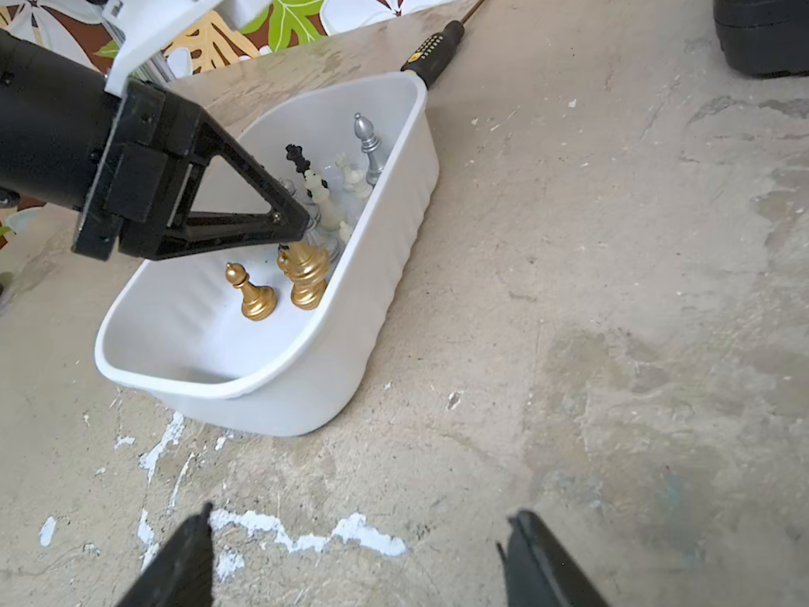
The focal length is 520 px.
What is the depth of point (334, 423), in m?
0.274
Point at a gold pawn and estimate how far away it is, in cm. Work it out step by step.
Position in the image: (258, 296)
Edge pixels: (226, 278), (272, 311)
Span in the image = √((272 − 226)² + (311 − 278)²) = 57 px
Real span ≈ 3.7 cm
Depth = focal length × real span ÷ span in the image = 520 × 3.7 ÷ 57 = 33.8 cm
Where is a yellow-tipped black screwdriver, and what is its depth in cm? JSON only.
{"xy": [433, 54], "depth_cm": 46.7}
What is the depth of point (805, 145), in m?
0.263
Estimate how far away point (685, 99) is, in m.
0.321
